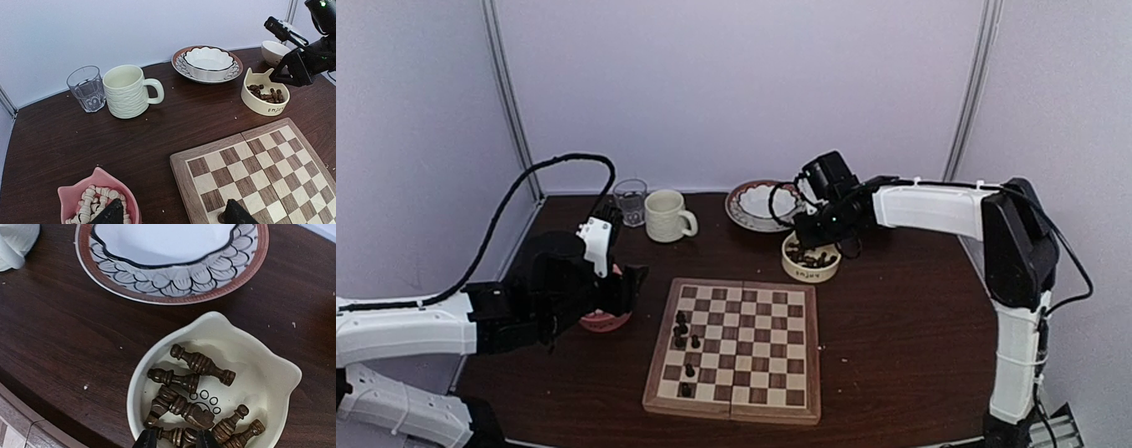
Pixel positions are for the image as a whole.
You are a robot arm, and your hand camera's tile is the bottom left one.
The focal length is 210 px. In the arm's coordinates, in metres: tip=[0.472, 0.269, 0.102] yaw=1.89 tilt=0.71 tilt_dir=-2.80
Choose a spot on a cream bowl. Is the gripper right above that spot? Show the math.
Cream bowl: pixel (269, 368)
Going straight down, the gripper lands at: (178, 420)
Gap right in the picture ≈ 0.074 m
Gap up in the picture ≈ 0.040 m
Picture right, in the arm's axes = (cos(yaw), sin(yaw)) = (cos(1.89), sin(1.89)) = (-0.314, 0.949)
Picture up, in the arm's axes = (-sin(yaw), cos(yaw)) = (-0.949, -0.314)
Move = gap right × picture right + gap up × picture up = 0.074 × (-0.314, 0.949) + 0.040 × (-0.949, -0.314) = (-0.061, 0.058) m
Goal = tip + move = (0.472, 0.269) + (-0.061, 0.058) = (0.411, 0.327) m
Distance to move = √((-0.061)² + 0.058²) = 0.084 m
Lined up (within 0.02 m)? 0.084 ≥ 0.02, so no
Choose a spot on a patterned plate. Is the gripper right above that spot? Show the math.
Patterned plate: pixel (97, 265)
Going straight down, the gripper lands at: (178, 420)
Gap right in the picture ≈ -0.076 m
Gap up in the picture ≈ 0.142 m
Picture right, in the arm's axes = (cos(yaw), sin(yaw)) = (cos(1.89), sin(1.89)) = (-0.314, 0.949)
Picture up, in the arm's axes = (-sin(yaw), cos(yaw)) = (-0.949, -0.314)
Move = gap right × picture right + gap up × picture up = -0.076 × (-0.314, 0.949) + 0.142 × (-0.949, -0.314) = (-0.111, -0.117) m
Goal = tip + move = (0.472, 0.269) + (-0.111, -0.117) = (0.361, 0.152) m
Distance to move = √((-0.111)² + (-0.117)²) = 0.161 m
Lined up (within 0.02 m)? 0.161 ≥ 0.02, so no
